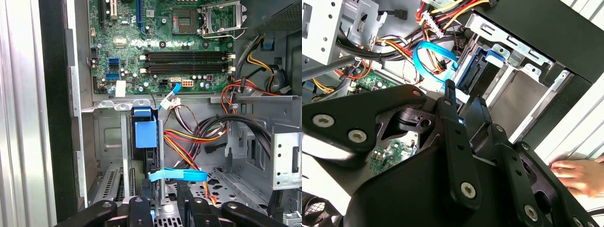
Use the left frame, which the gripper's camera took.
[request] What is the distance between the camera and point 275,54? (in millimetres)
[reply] 341 mm.
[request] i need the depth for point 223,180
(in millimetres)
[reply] 309 mm.
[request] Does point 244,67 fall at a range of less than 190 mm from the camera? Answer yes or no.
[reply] No.
